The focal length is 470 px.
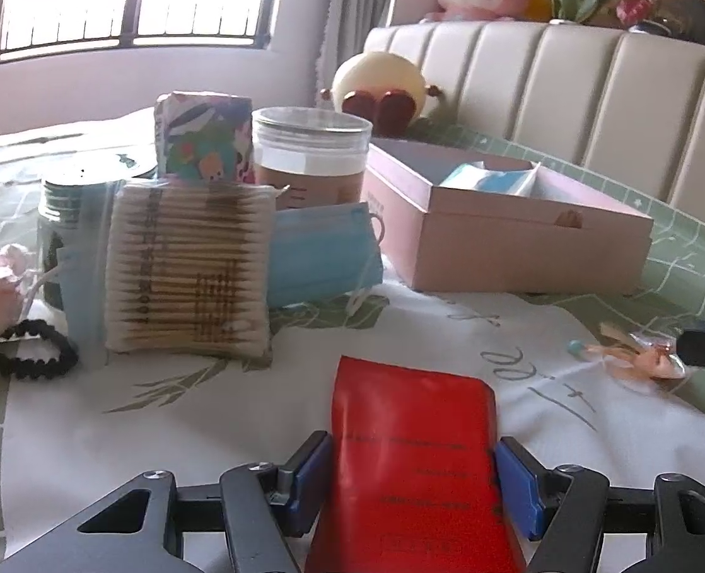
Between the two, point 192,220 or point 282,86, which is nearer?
point 192,220

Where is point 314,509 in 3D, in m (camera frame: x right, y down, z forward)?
(-0.011, 0.055, 0.108)

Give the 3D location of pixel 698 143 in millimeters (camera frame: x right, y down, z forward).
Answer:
(518, -238, 558)

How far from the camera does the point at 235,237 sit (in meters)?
0.20

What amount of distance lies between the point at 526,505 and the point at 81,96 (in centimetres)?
225.3

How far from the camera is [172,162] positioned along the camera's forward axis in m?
0.21

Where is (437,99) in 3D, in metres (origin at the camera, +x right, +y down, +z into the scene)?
(0.198, -0.468, 1.099)

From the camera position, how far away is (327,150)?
254mm

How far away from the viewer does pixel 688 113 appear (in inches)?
22.34

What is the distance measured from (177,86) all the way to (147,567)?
2.25 metres

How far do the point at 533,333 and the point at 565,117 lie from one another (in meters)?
0.70

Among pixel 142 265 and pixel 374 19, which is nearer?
pixel 142 265

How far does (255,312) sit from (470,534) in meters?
0.13

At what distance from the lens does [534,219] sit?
0.935ft

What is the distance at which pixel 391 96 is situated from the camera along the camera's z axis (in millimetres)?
959

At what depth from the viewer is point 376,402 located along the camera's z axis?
154mm

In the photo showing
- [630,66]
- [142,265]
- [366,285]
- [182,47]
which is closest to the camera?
[142,265]

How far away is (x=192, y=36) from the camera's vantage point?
191.5 centimetres

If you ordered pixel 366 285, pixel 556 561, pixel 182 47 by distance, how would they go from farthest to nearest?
pixel 182 47 → pixel 366 285 → pixel 556 561

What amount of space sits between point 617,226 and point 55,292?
0.36 meters

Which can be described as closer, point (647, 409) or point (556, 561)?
point (556, 561)

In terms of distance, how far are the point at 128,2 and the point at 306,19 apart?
0.88 meters

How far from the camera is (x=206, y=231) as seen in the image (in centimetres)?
19.7
